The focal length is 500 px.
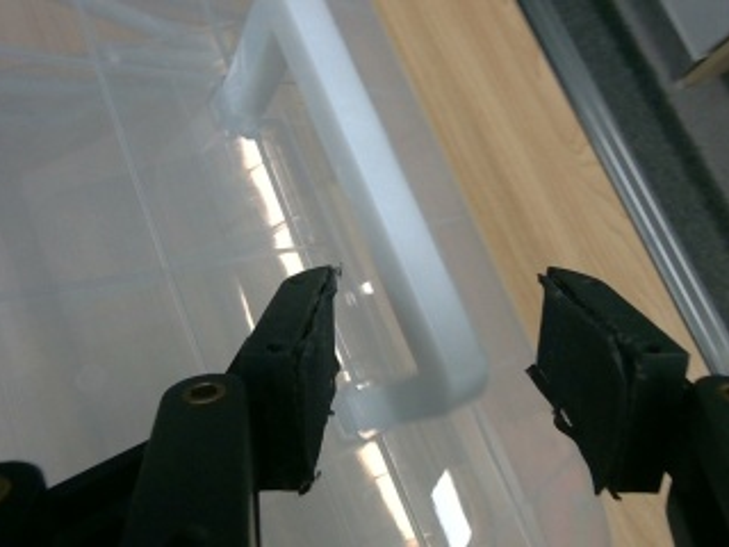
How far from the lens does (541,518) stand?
1.191 ft

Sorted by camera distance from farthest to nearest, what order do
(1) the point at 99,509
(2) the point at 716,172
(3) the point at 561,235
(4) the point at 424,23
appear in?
(2) the point at 716,172 → (4) the point at 424,23 → (3) the point at 561,235 → (1) the point at 99,509

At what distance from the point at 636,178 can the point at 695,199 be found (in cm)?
17.4

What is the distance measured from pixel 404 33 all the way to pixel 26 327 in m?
0.369

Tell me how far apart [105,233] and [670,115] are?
139.7cm

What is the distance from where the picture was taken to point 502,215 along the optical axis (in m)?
0.416

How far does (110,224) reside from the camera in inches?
12.59

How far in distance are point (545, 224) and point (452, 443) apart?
200 millimetres

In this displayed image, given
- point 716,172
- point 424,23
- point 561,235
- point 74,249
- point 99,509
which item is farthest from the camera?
point 716,172

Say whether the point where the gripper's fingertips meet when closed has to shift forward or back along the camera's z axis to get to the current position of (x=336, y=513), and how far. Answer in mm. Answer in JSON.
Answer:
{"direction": "forward", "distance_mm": 225}

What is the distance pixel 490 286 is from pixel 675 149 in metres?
1.131

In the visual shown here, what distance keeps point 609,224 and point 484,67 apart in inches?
7.24

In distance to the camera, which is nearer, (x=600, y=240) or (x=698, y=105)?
(x=600, y=240)

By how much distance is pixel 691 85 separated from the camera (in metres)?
1.281

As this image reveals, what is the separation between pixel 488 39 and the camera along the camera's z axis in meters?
0.458

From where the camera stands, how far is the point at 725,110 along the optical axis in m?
1.285

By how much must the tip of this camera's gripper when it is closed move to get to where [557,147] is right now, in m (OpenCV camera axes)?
(0.160, -0.122, 0.331)

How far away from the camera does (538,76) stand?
0.458m

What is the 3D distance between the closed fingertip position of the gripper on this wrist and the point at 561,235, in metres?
0.348

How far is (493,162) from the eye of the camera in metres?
0.427

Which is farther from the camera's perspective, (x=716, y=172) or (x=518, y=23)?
(x=716, y=172)

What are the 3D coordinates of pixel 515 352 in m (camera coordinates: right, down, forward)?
(0.121, 0.063, 0.388)

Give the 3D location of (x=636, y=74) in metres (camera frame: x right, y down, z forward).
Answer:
(0.722, -0.530, 1.263)

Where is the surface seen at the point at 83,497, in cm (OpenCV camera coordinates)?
(-3.3, 2.6, 6.0)

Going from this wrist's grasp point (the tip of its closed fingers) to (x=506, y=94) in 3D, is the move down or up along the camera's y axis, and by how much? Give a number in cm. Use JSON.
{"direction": "up", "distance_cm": 17.1}

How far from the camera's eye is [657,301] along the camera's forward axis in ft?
1.376

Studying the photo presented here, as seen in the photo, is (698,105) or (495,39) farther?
(698,105)
